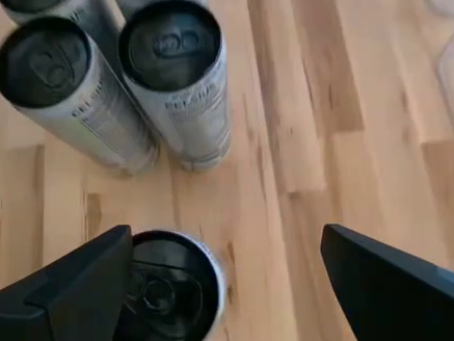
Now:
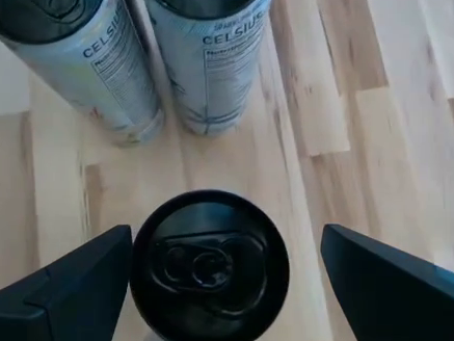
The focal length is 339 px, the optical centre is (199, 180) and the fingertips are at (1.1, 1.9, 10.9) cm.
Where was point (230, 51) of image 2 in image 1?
[191, 112]
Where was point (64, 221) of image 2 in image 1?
[66, 241]
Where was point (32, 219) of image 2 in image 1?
[40, 239]
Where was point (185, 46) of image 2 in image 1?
[154, 108]
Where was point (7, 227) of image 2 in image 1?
[18, 245]
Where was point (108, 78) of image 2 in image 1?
[96, 129]
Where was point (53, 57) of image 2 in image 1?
[49, 116]
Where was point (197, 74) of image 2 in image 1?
[170, 127]
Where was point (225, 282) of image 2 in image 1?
[168, 307]
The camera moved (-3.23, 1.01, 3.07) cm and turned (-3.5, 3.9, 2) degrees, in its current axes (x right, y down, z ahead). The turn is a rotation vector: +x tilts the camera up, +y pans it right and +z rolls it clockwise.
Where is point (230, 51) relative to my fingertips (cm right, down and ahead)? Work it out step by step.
Same point in image 1: (191, 112)
Lens distortion: small
With the camera's turn undone = (191, 112) rotated by (3.5, -3.9, -2) degrees = (165, 91)
Disparity in x = 165 − 230 = -65 px
Pixels from centre = 165 − 199 = -34 px
Depth = (focal length × move right − pixels from centre × move ahead) / disparity = (339 × (-3.23) − (-34) × 3.07) / (-65) = (-1094.97 − (-104.38)) / (-65) = -990.59 / (-65) = 15.2 cm
Right of the camera = (x − centre x) × depth / focal length = (230 − 199) × 15.2 / 339 = 1.4 cm
Down from the camera = (y − centre y) × depth / focal length = (51 − 180) × 15.2 / 339 = -5.8 cm
Offset = (right, down, depth) − fingertips = (1.4, -5.8, 15.2) − (1.1, 1.9, 10.9) = (0.3, -7.7, 4.3) cm
Would the fingertips close on that exact spot? no
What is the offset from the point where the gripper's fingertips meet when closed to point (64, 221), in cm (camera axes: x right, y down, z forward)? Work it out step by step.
Same point in image 1: (66, 241)
Lens distortion: small
With the camera's turn undone = (66, 241) rotated by (3.5, -3.9, -2) degrees = (42, 226)
Disparity in x = 42 − 64 = -22 px
Pixels from centre = 42 − 199 = -157 px
Depth = (focal length × move right − pixels from centre × move ahead) / disparity = (339 × (-3.23) − (-157) × 3.07) / (-22) = (-1094.97 − (-481.99)) / (-22) = -612.98 / (-22) = 27.9 cm
Right of the camera = (x − centre x) × depth / focal length = (64 − 199) × 27.9 / 339 = -11.1 cm
Down from the camera = (y − centre y) × depth / focal length = (221 − 180) × 27.9 / 339 = 3.4 cm
Offset = (right, down, depth) − fingertips = (-11.1, 3.4, 27.9) − (1.1, 1.9, 10.9) = (-12.2, 1.5, 17.0) cm
Would the fingertips close on that exact spot? no
